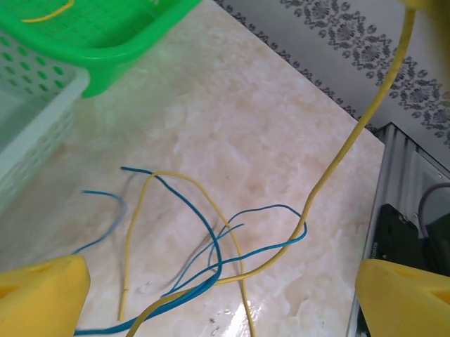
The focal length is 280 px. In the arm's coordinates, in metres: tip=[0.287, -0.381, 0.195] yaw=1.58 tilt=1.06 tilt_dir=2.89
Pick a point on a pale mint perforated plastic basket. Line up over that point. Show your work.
Pale mint perforated plastic basket: pixel (41, 87)
Going straight down, the gripper lands at: (133, 309)
Error right in the image ≈ -0.117 m
Error up in the image ≈ 0.170 m
Image right, in the arm's axes = (cos(yaw), sin(yaw)) = (cos(1.58), sin(1.58)) = (-0.009, 1.000)
Image up, in the arm's axes = (-sin(yaw), cos(yaw)) = (-1.000, -0.009)
Move = error right × image right + error up × image up = -0.117 × (-0.009, 1.000) + 0.170 × (-1.000, -0.009) = (-0.169, -0.119) m
New position = tip + move = (0.287, -0.381) + (-0.169, -0.119) = (0.118, -0.500) m
Length of the move = √((-0.169)² + (-0.119)²) = 0.207 m
Lined up before moving (within 0.02 m)? 0.207 ≥ 0.02, so no
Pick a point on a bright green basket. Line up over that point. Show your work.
Bright green basket: pixel (100, 36)
Going straight down, the gripper lands at: (133, 309)
Error right in the image ≈ -0.094 m
Error up in the image ≈ 0.298 m
Image right, in the arm's axes = (cos(yaw), sin(yaw)) = (cos(1.58), sin(1.58)) = (-0.009, 1.000)
Image up, in the arm's axes = (-sin(yaw), cos(yaw)) = (-1.000, -0.009)
Move = error right × image right + error up × image up = -0.094 × (-0.009, 1.000) + 0.298 × (-1.000, -0.009) = (-0.297, -0.097) m
New position = tip + move = (0.287, -0.381) + (-0.297, -0.097) = (-0.010, -0.478) m
Length of the move = √((-0.297)² + (-0.097)²) = 0.312 m
Lined up before moving (within 0.02 m)? 0.312 ≥ 0.02, so no
